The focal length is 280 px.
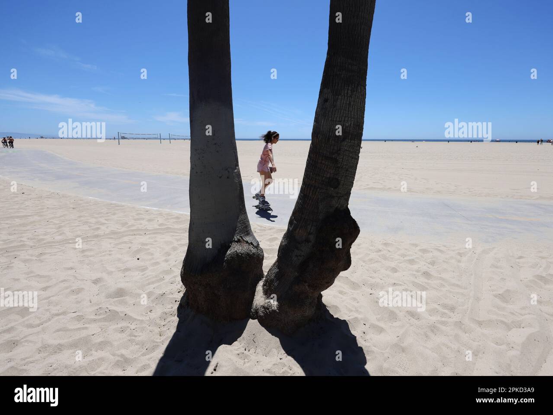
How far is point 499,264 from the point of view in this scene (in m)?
4.55

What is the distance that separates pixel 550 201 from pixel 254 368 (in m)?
10.0

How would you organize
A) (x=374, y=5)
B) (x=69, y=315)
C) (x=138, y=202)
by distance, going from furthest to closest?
(x=138, y=202), (x=69, y=315), (x=374, y=5)

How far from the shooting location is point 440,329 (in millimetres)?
3213

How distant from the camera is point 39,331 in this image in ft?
10.2

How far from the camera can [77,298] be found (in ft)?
12.1

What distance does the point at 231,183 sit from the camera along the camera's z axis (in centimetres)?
308

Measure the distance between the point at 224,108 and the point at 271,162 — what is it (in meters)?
4.46

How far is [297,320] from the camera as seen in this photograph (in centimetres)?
293

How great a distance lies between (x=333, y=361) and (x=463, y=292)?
2.30 meters

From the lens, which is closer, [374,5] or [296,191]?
[374,5]

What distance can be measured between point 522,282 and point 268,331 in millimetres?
3743

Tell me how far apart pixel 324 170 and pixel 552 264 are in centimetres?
458

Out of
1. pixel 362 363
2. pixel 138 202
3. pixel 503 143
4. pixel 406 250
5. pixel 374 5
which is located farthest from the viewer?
pixel 503 143

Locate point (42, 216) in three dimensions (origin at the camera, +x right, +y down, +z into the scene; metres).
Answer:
(-5.52, 0.21, 6.67)

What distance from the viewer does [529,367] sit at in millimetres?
2714

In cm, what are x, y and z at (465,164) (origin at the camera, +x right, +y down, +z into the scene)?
(1311, -300, 1981)

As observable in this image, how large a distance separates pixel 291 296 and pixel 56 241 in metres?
4.94

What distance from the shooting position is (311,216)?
104 inches

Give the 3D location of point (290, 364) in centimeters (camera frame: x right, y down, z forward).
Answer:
(13, 146, 265)

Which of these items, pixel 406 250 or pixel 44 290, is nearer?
pixel 44 290

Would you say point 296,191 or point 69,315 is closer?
point 69,315

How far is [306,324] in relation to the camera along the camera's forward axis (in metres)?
3.02
